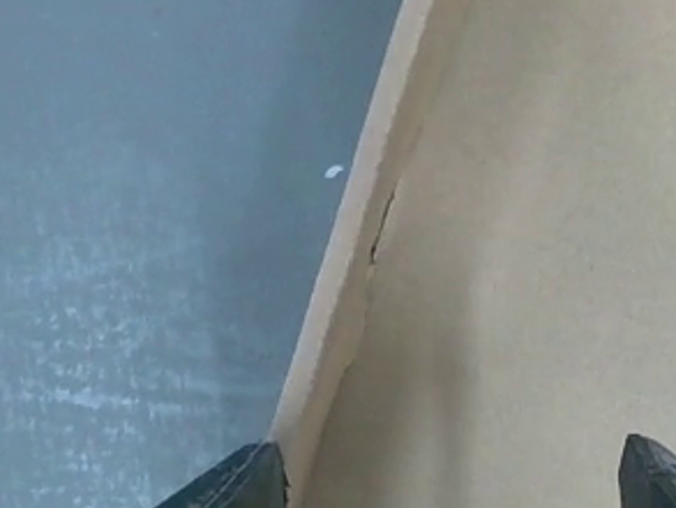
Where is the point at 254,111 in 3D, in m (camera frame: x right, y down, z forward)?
(-0.018, -0.031, 0.209)

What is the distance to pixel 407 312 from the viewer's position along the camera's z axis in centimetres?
20.7

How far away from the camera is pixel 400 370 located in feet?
0.679

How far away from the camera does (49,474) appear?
220 millimetres

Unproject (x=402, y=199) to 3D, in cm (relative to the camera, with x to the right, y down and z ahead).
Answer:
(1.5, -1.2, 20.5)

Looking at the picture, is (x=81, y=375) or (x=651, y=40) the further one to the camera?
(x=81, y=375)

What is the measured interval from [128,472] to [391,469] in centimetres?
6.3

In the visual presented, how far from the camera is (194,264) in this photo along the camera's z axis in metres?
0.212

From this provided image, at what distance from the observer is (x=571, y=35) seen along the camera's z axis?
0.199 m

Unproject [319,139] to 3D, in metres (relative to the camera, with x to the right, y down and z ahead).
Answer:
(-0.004, -0.025, 0.207)

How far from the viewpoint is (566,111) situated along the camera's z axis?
0.656 ft

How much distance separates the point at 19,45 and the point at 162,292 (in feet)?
0.205

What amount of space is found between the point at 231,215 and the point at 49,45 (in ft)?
0.179

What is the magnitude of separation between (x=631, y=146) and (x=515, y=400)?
63mm

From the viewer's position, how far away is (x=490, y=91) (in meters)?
0.202

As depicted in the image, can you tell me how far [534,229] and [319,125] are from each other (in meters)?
0.053

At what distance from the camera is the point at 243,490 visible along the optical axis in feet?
0.402

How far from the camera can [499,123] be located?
202 millimetres

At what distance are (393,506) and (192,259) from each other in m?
0.074
